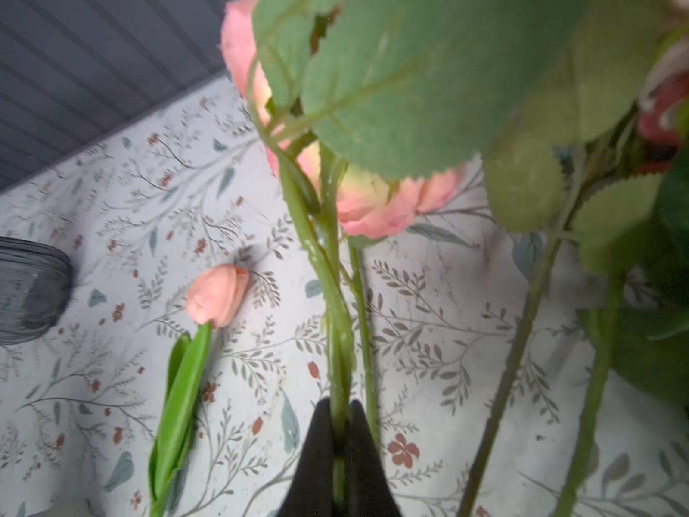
Find the distance between the single peach tulip located at (217, 293) and the pink rose located at (372, 201). No need to be exact. ~6 inches
Measure how much further back the single peach tulip located at (217, 293) is relative to the spot at (487, 406). No need to be exact. ~2 inches
What depth does the camera see the spot at (233, 390) at? No need to be exact. ~8 inches
Give the depth of the spot at (257, 458) relative to the camera. No need to be exact. ~7 inches
Give the depth of the pink rose located at (372, 201) relative to the camera. No need to be exact. ~4 inches
